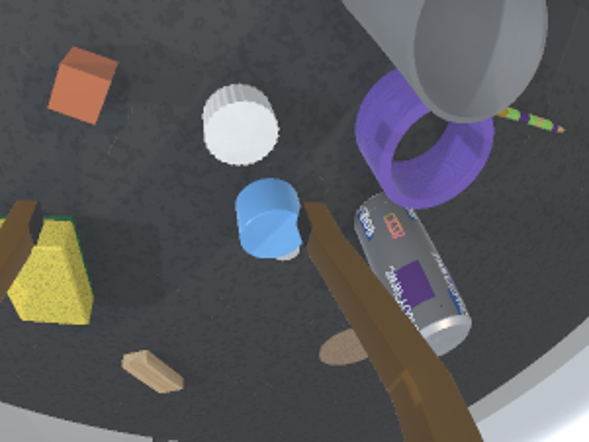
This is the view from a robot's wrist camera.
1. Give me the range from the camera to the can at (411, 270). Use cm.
28.5 cm
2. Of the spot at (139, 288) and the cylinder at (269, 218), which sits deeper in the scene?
the spot at (139, 288)
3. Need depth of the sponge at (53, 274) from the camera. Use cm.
28.4 cm
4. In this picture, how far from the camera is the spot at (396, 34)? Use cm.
15.0 cm
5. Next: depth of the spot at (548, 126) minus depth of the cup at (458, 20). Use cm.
13.4 cm
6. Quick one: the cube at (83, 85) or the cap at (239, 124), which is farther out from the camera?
the cap
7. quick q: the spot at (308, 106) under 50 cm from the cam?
yep
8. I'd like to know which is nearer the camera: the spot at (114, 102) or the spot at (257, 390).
the spot at (114, 102)
